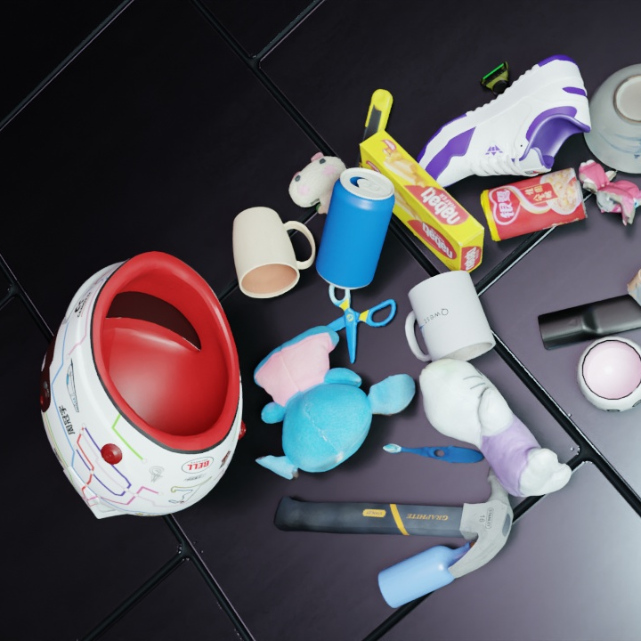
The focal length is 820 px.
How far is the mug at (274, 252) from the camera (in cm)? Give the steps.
Edge pixels: (267, 206), (267, 298)
Physical size ~ 12.6 cm
Apparent size = 298 - 206 = 92 px
Distance = focal length * physical size / apparent size = 820 * 12.6 / 92 = 112.3 cm
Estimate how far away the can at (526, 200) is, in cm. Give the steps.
Edge pixels: (485, 217), (582, 192)
Physical size ~ 12.8 cm
Apparent size = sqrt((582 - 485)**2 + (217 - 192)**2) = 100 px
Distance = focal length * physical size / apparent size = 820 * 12.8 / 100 = 105.0 cm
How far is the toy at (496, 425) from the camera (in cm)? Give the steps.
Edge pixels: (425, 366), (552, 492)
Physical size ~ 21.2 cm
Apparent size = sqrt((552 - 425)**2 + (492 - 366)**2) = 179 px
Distance = focal length * physical size / apparent size = 820 * 21.2 / 179 = 97.1 cm
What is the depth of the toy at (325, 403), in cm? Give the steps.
Edge pixels: (255, 382), (414, 382)
Physical size ~ 20.6 cm
Apparent size = 414 - 255 = 159 px
Distance = focal length * physical size / apparent size = 820 * 20.6 / 159 = 106.2 cm
